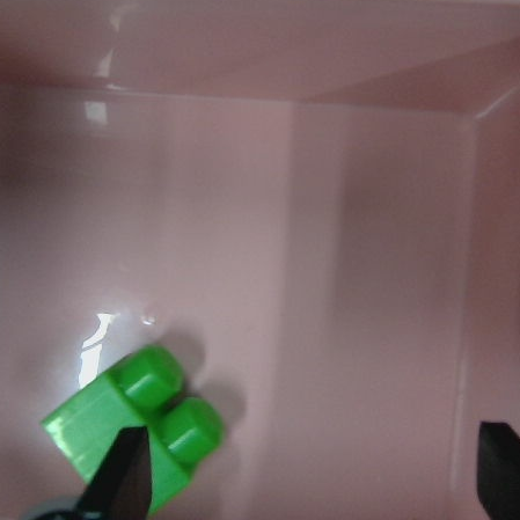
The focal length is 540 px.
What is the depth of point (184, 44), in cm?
21.1
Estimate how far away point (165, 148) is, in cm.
26.7
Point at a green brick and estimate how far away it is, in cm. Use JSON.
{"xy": [112, 419], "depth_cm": 24.1}
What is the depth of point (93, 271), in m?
0.269
